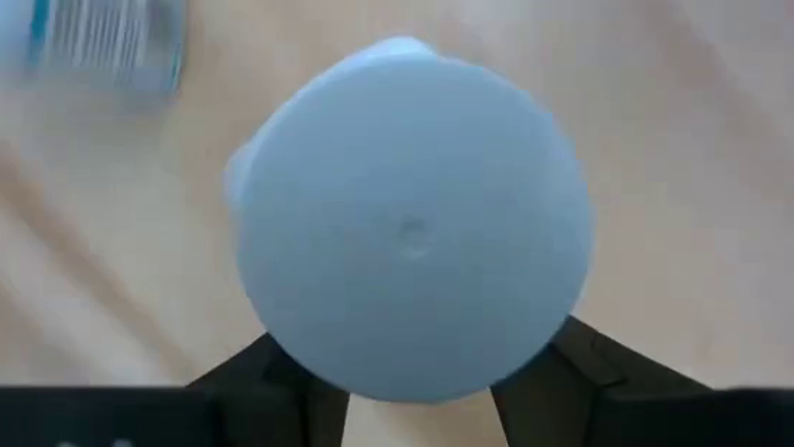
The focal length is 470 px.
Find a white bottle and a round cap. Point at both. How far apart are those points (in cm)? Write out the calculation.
White bottle: at (410, 226), depth ≈ 6.0 cm
Round cap: at (324, 342), depth ≈ 6.1 cm
Offset in the image plane ≈ 1.8 cm
Depth offset = 6.1 − 6.0 = 0.1 cm
Total distance = √(offset in the image plane² + depth offset²) = √(1.8² + 0.1²) = 1.8 cm
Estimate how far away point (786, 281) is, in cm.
13.5
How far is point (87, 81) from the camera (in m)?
0.134
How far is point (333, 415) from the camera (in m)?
0.078
